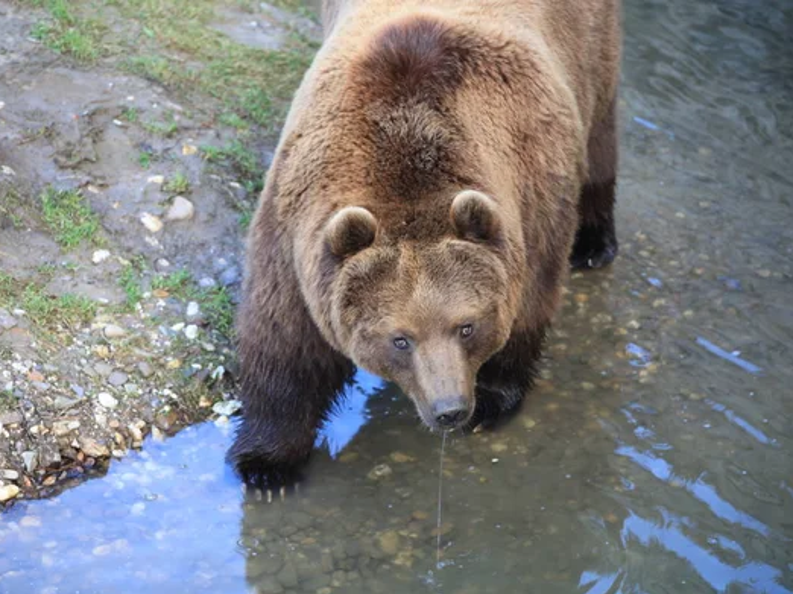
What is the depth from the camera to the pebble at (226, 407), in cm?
639.5
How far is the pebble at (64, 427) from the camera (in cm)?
591.4
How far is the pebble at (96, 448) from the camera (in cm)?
592.6
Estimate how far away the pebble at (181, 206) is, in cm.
722.3
